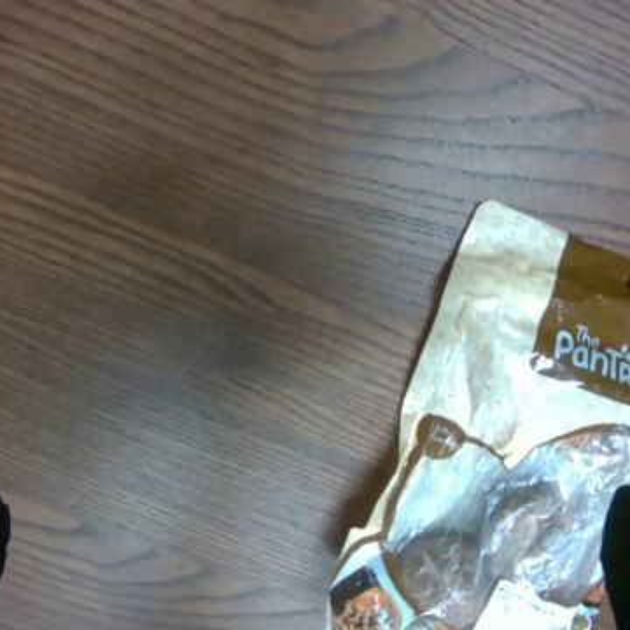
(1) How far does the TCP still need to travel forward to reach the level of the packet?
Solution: 14 cm.
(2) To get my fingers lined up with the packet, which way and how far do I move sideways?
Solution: Right by 13 cm.
